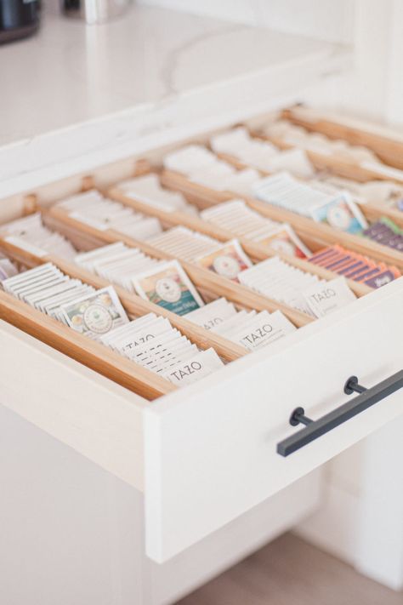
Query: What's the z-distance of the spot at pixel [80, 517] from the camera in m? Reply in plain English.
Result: The spot at pixel [80, 517] lies at roughly 1.60 meters from the camera.
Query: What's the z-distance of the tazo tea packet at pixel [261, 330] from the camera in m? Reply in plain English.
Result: The tazo tea packet at pixel [261, 330] lies at roughly 1.32 meters from the camera.
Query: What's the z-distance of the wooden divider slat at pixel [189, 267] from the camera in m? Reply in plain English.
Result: The wooden divider slat at pixel [189, 267] lies at roughly 1.43 meters from the camera.
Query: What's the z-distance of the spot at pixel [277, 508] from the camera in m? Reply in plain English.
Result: The spot at pixel [277, 508] lies at roughly 1.92 meters from the camera.
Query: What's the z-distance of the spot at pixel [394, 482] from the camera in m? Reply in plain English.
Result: The spot at pixel [394, 482] lies at roughly 1.86 meters from the camera.
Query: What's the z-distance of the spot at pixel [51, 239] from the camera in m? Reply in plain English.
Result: The spot at pixel [51, 239] lies at roughly 1.53 meters from the camera.
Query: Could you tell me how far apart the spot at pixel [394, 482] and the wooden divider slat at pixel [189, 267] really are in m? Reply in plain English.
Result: The straight-line distance between the spot at pixel [394, 482] and the wooden divider slat at pixel [189, 267] is 0.58 meters.
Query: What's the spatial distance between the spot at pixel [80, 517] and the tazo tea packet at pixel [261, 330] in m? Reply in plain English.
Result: Measured point to point, the spot at pixel [80, 517] and the tazo tea packet at pixel [261, 330] are 0.41 meters apart.
